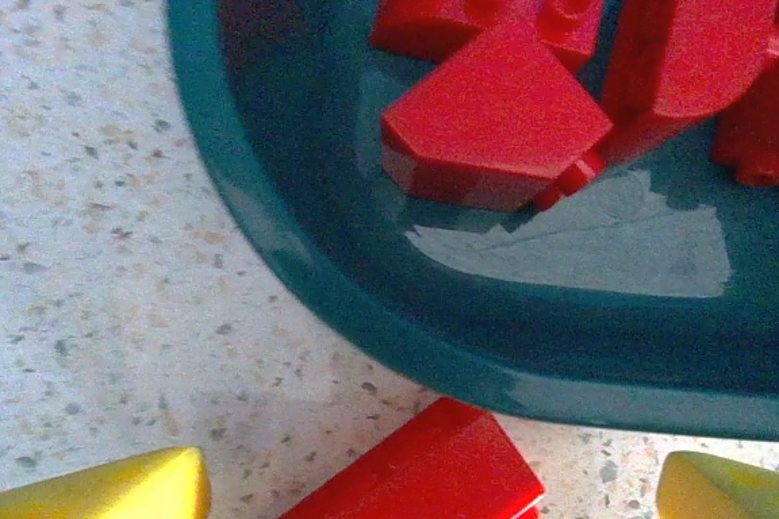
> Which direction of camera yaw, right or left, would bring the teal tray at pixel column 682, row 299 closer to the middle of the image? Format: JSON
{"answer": "right"}
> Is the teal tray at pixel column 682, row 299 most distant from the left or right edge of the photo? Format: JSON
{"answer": "left"}
